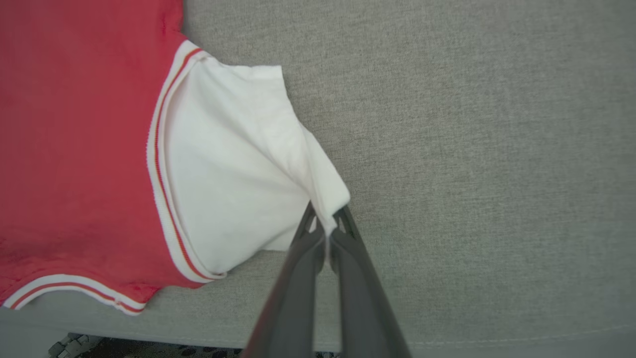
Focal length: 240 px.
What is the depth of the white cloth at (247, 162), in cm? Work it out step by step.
True span ≈ 12.2 cm
Endpoints: (208, 57), (280, 249)
Span in the image = √((280 - 208)² + (249 - 57)²) = 205 px
Distance from the camera = focal length × true span / span in the image = 240 × 12.2 / 205 = 14.3 cm
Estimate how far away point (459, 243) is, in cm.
13.5
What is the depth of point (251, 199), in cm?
13.4
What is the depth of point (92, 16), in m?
0.168
